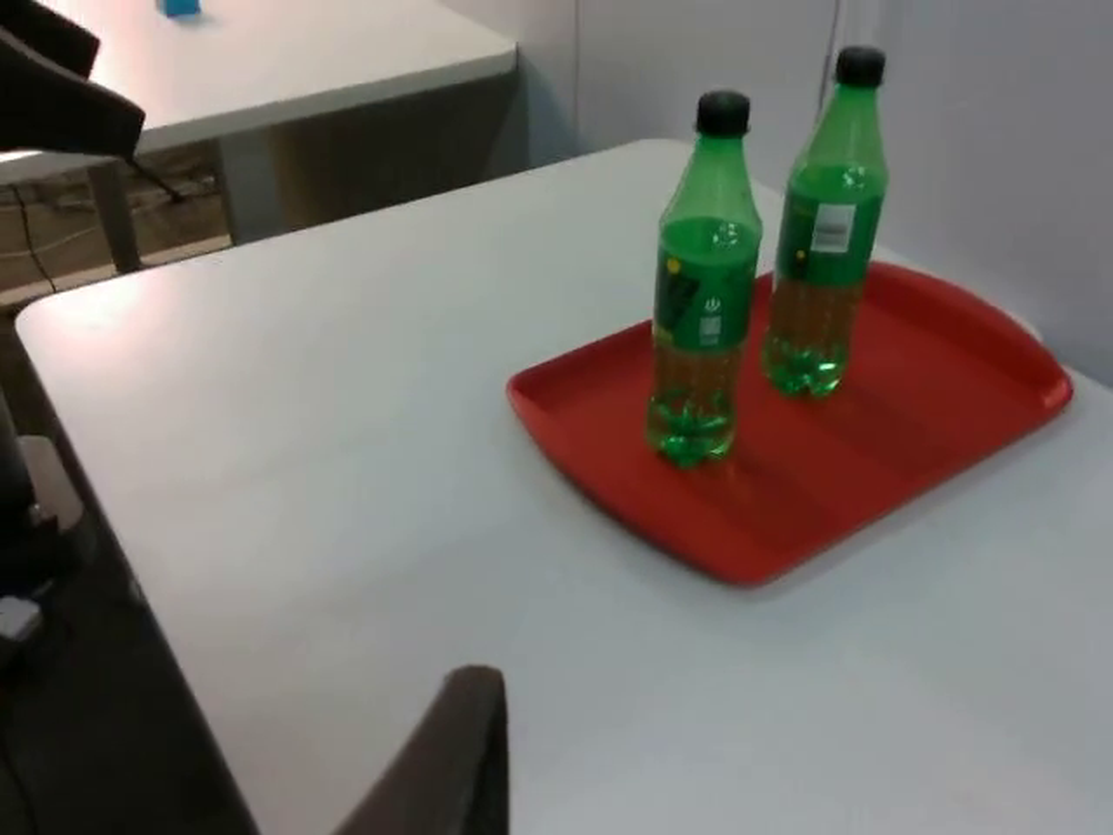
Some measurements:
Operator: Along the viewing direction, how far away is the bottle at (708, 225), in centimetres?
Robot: 61.7 cm
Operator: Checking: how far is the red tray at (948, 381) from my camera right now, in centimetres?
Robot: 79.6 cm
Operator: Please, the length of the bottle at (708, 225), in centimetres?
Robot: 24.3 cm
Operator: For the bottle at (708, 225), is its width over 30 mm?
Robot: yes
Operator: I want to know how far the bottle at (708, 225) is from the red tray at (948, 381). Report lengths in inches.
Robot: 11.2 in
